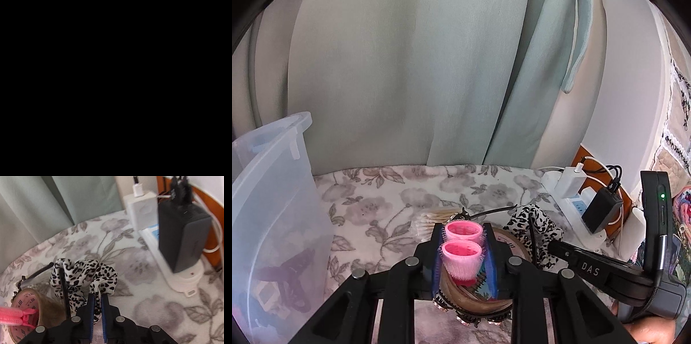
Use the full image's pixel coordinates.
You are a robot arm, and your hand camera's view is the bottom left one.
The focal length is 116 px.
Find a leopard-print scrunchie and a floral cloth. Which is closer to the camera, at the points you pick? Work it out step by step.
Leopard-print scrunchie: pixel (86, 274), depth ≈ 13.8 cm
Floral cloth: pixel (160, 306), depth ≈ 11.4 cm
Comparison: 11.4 < 13.8
Closer: floral cloth
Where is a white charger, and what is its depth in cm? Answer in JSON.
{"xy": [143, 208], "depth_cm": 13.1}
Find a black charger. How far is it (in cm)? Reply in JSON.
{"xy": [182, 239], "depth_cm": 6.6}
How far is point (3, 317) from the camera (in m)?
0.10
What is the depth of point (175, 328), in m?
0.09
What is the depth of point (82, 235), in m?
0.25
